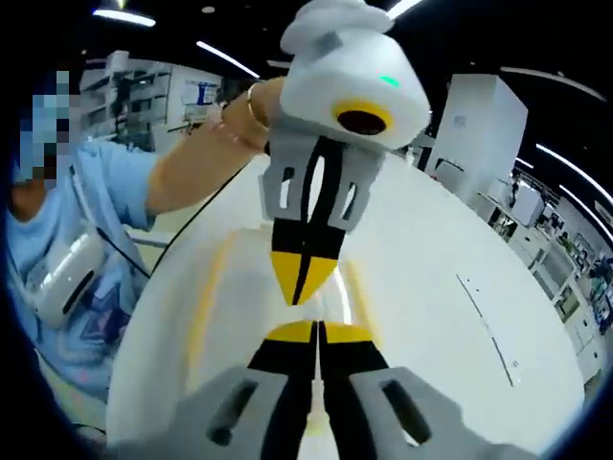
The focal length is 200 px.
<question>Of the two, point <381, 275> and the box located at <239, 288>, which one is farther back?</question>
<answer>point <381, 275></answer>
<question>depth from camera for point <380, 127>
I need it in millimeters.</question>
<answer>79</answer>
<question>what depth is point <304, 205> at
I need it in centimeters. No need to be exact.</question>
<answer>13</answer>
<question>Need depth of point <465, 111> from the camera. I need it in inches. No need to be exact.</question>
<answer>81</answer>
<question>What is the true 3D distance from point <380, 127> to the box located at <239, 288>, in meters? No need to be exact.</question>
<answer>0.24</answer>
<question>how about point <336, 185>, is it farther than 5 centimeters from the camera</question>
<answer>Yes</answer>
